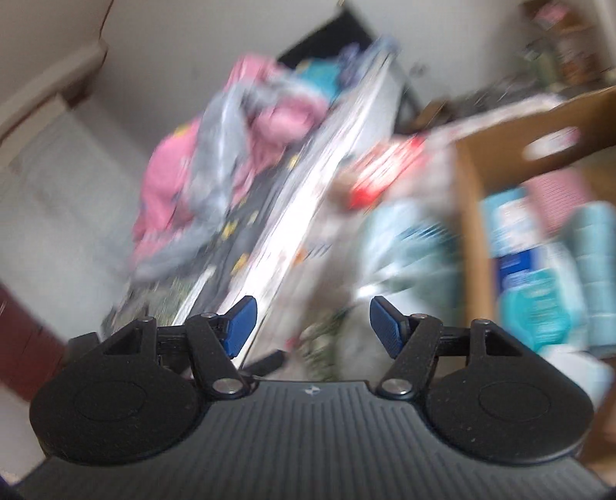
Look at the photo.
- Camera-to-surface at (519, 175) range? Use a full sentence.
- Looking through the camera, the surface at (519, 175) is about 0.33 metres away.
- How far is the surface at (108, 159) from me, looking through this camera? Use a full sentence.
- By my estimate, the surface at (108, 159) is 2.48 metres from the camera.
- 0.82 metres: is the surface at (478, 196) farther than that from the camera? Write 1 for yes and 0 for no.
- 0
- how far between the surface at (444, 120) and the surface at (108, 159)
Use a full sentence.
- In the real scene, the surface at (444, 120) and the surface at (108, 159) are separated by 3.17 metres, point to point.
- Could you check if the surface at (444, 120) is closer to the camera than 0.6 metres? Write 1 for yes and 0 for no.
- 0
